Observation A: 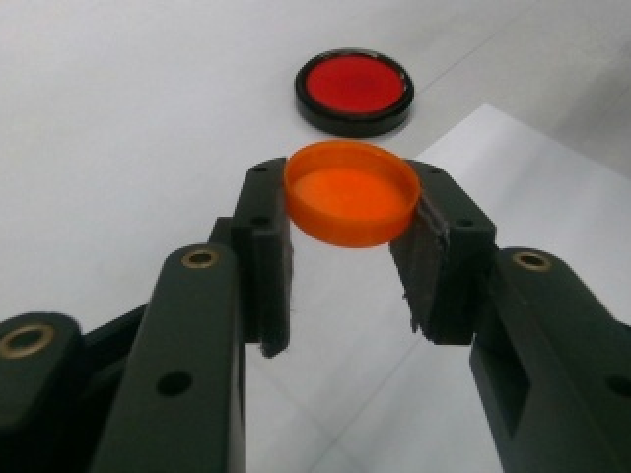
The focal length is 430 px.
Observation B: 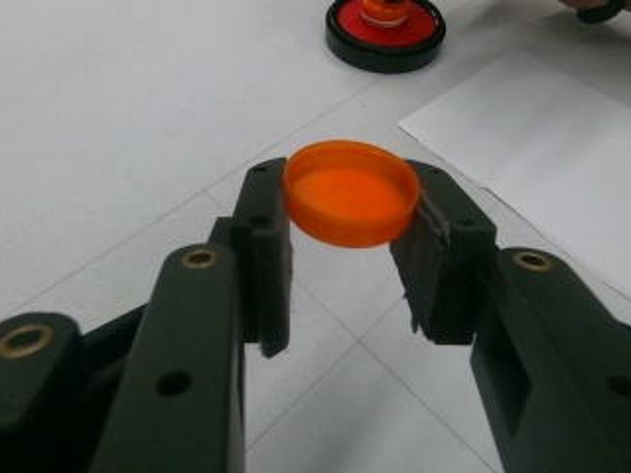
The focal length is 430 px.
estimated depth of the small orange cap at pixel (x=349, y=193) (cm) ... 10
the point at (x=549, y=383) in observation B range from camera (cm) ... 6
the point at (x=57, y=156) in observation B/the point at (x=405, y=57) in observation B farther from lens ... point at (x=405, y=57) in observation B
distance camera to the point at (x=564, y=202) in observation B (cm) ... 19
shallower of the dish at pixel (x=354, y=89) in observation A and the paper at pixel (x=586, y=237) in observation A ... paper
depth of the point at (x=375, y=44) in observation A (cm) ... 29
